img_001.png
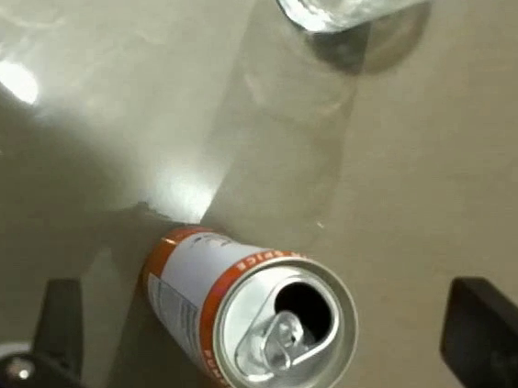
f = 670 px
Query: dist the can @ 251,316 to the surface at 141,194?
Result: ~0.134 metres.
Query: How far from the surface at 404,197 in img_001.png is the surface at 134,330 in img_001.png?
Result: ~0.169 metres.
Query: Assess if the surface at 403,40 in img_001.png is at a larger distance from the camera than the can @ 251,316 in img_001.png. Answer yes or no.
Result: Yes.
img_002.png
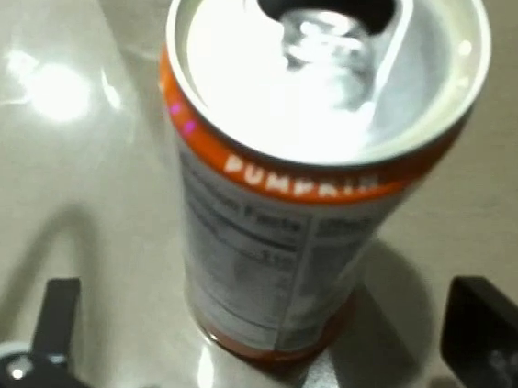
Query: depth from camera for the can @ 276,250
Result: ~0.139 metres.
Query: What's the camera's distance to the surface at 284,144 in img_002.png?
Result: ~0.117 metres.
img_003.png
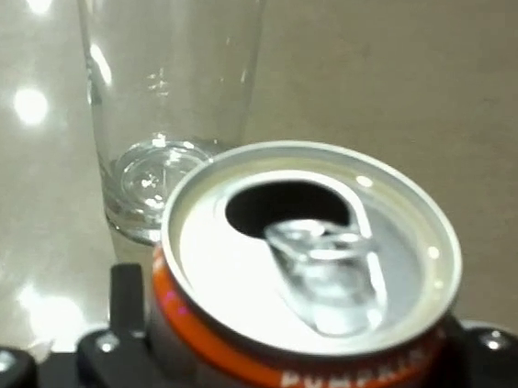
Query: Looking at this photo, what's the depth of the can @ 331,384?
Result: ~0.119 metres.
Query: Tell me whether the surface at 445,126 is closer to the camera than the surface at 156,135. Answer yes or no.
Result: No.
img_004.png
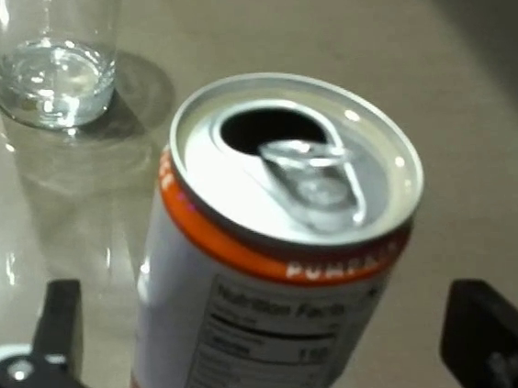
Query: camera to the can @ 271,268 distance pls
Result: ~0.141 metres.
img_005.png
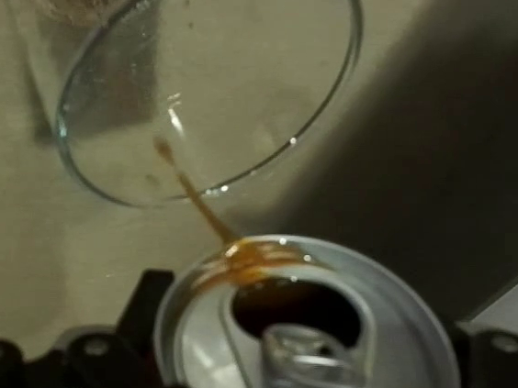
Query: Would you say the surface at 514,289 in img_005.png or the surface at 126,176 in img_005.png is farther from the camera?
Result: The surface at 514,289 in img_005.png.
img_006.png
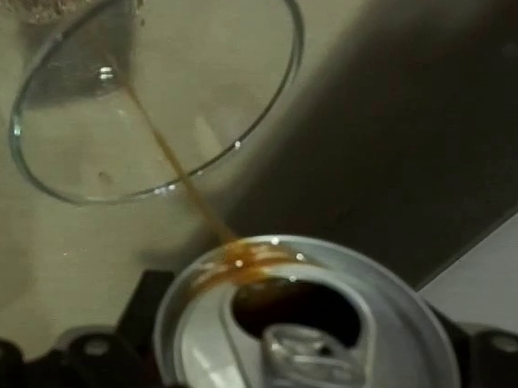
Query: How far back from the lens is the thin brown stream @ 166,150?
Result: ~0.189 metres.
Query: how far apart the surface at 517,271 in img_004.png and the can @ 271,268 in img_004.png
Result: ~0.218 metres.
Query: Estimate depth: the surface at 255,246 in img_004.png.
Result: ~0.140 metres.
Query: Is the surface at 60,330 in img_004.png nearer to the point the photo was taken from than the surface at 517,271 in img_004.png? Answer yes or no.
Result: Yes.
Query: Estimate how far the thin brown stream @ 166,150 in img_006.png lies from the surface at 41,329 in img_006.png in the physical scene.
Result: ~0.437 metres.
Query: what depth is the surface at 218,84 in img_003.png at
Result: ~0.250 metres.
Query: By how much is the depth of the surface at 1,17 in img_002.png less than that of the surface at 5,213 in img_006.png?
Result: 0.128 metres.
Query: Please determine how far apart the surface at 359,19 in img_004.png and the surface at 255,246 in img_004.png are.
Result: ~0.353 metres.
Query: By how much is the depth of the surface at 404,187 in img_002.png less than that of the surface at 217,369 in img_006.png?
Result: 0.021 metres.
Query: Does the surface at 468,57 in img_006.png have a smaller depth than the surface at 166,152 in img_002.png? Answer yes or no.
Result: No.
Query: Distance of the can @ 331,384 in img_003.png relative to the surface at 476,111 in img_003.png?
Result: ~0.307 metres.
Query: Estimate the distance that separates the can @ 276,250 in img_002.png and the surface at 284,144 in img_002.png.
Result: ~0.029 metres.
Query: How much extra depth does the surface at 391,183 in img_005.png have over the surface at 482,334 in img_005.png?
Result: ~0.452 metres.
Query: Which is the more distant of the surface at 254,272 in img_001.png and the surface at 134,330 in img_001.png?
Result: The surface at 134,330 in img_001.png.
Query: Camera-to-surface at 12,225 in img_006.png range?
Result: ~0.430 metres.
